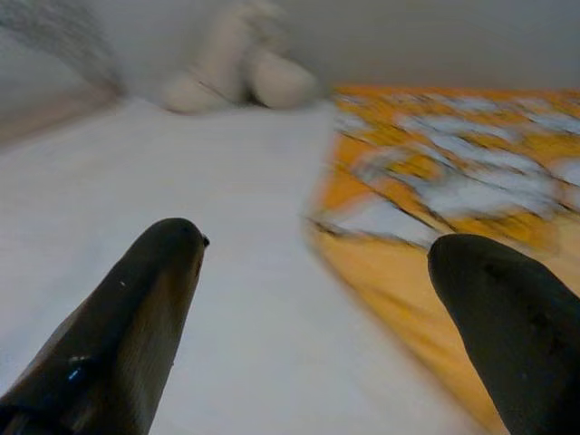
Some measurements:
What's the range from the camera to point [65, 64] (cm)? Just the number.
106.7

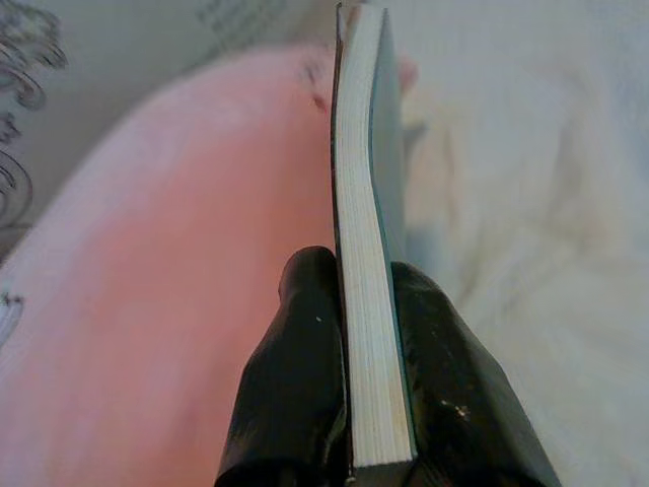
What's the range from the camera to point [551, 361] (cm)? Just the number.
20.3

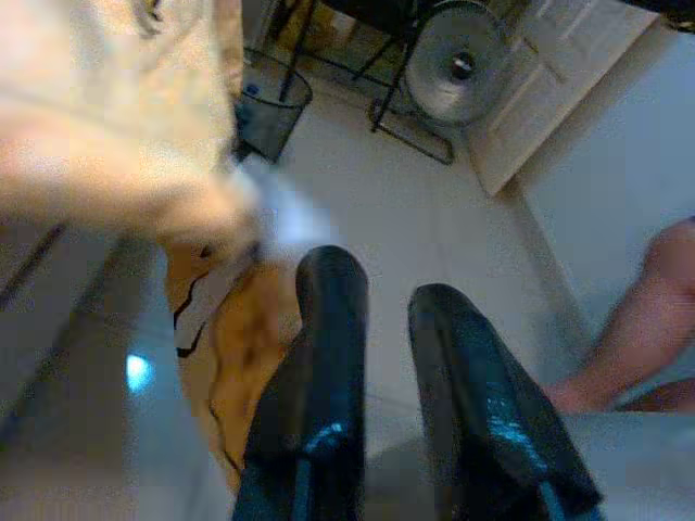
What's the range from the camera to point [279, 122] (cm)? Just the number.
98.4

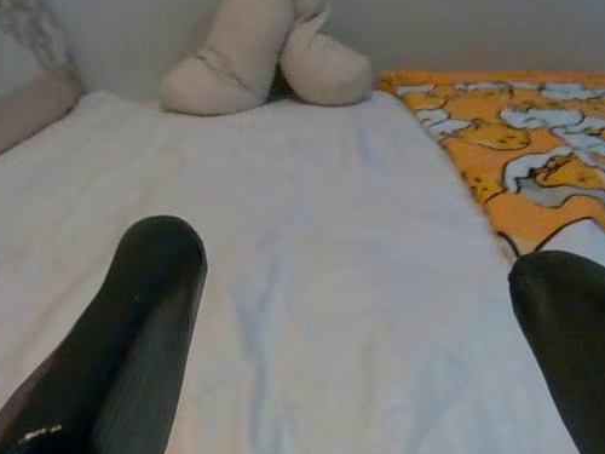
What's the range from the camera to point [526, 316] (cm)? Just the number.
9.8

